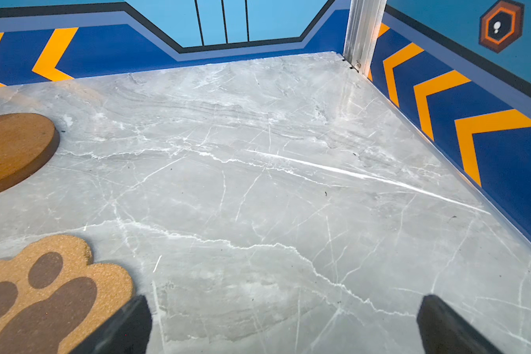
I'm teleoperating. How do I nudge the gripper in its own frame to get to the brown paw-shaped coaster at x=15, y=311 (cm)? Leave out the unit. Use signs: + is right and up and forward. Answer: [-16.4, -6.3, 4.4]
